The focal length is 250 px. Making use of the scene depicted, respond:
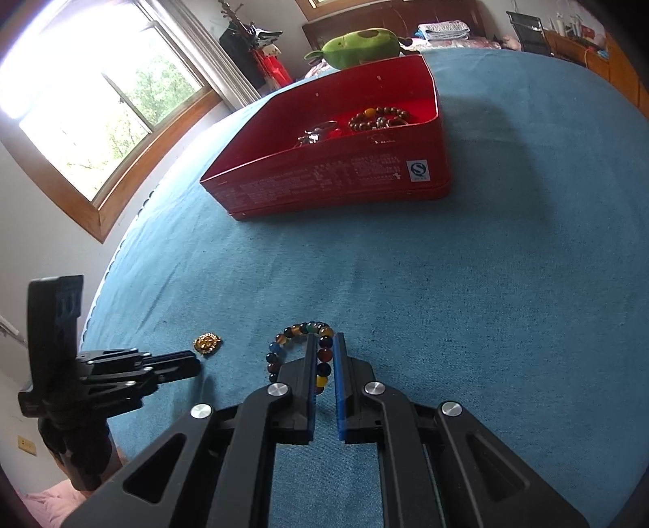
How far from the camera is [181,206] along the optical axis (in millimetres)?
411

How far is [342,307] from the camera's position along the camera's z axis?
16.7 centimetres

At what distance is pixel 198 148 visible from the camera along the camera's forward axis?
2.125 feet

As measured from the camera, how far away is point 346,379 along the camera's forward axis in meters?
0.085

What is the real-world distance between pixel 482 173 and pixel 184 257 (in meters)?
0.355

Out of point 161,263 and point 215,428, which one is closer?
point 215,428

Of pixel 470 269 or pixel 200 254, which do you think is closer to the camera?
pixel 470 269

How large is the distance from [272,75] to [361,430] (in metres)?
2.539

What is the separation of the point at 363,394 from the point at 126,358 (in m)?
0.213

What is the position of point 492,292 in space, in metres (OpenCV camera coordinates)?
(0.102, 0.010, 0.126)

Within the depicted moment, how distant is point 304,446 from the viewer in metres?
0.129

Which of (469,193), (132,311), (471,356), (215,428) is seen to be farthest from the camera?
(132,311)

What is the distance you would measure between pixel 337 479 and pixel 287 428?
3.53 inches

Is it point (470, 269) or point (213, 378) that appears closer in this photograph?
point (470, 269)

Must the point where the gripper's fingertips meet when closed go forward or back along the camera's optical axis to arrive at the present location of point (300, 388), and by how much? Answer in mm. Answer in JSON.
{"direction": "back", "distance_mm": 47}

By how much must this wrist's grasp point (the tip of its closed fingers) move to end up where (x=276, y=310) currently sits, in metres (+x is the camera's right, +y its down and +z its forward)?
(-0.038, -0.010, 0.061)

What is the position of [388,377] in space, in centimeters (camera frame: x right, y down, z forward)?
(3.7, 5.8, 13.2)

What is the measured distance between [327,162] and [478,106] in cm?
23.0

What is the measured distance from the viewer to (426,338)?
13.3 cm

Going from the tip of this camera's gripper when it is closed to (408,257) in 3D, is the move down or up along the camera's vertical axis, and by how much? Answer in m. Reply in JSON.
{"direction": "up", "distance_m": 0.049}

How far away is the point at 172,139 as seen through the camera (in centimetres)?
127.9

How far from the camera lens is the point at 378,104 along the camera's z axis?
0.297 metres

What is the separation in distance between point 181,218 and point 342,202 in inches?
12.36

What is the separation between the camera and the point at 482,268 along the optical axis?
0.135 m

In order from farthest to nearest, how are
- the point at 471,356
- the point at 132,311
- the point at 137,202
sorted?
the point at 137,202 → the point at 132,311 → the point at 471,356

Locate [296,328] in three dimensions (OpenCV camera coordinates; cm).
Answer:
(-1.8, 3.5, 16.3)

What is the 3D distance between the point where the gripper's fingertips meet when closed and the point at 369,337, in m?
0.033
